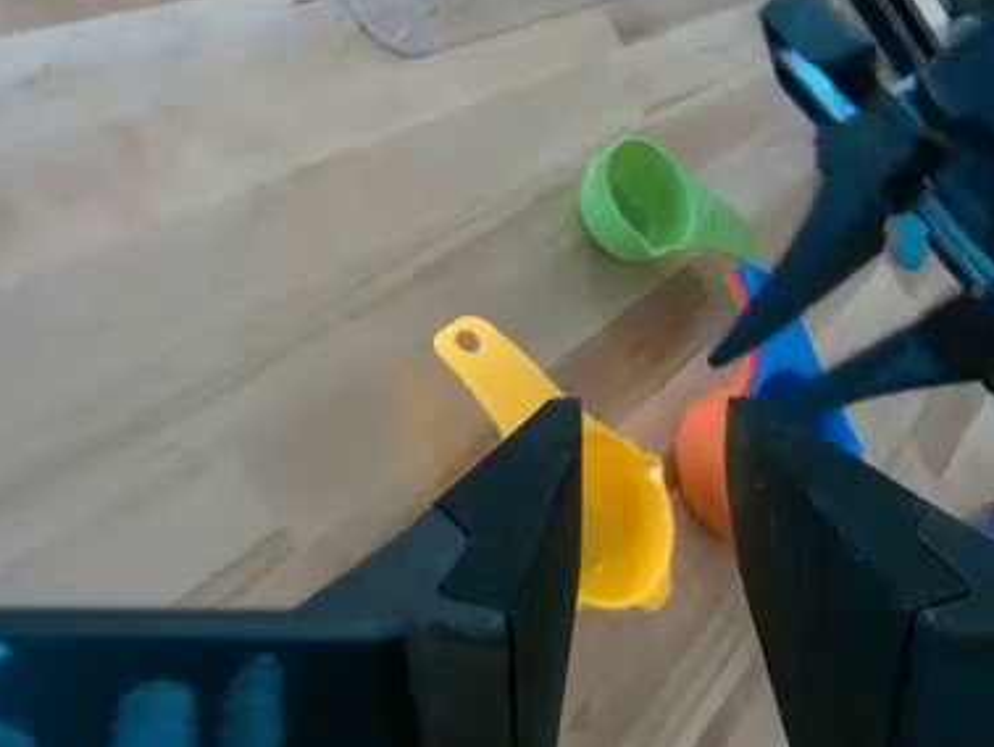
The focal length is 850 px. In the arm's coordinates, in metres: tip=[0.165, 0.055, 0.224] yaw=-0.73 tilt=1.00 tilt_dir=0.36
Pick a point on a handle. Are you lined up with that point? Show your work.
Handle: at (495, 372)
Going straight down, the gripper lands at: (196, 628)
Offset right in the image: about 0.089 m
Offset up in the image: about 0.103 m
Image right, in the arm's axes = (cos(yaw), sin(yaw)) = (cos(-0.73), sin(-0.73)) = (0.745, -0.667)
Image up, in the arm's axes = (-sin(yaw), cos(yaw)) = (0.667, 0.745)
Move = offset right * image right + offset up * image up = 0.089 * (0.745, -0.667) + 0.103 * (0.667, 0.745) = (0.135, 0.017) m
New position = tip + move = (0.165, 0.055) + (0.135, 0.017) = (0.300, 0.072) m
Length of the move = sqrt(0.135^2 + 0.017^2) = 0.136 m
Lined up (within 0.02 m)? 0.136 >= 0.02, so no
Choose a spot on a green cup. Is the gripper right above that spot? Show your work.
Green cup: at (653, 216)
Going straight down, the gripper lands at: (196, 628)
Offset right in the image: about 0.193 m
Offset up in the image: about 0.229 m
Image right, in the arm's axes = (cos(yaw), sin(yaw)) = (cos(-0.73), sin(-0.73)) = (0.745, -0.667)
Image up, in the arm's axes = (-sin(yaw), cos(yaw)) = (0.667, 0.745)
Move = offset right * image right + offset up * image up = 0.193 * (0.745, -0.667) + 0.229 * (0.667, 0.745) = (0.297, 0.042) m
New position = tip + move = (0.165, 0.055) + (0.297, 0.042) = (0.462, 0.097) m
Length of the move = sqrt(0.297^2 + 0.042^2) = 0.300 m
Lined up (within 0.02 m)? 0.300 >= 0.02, so no
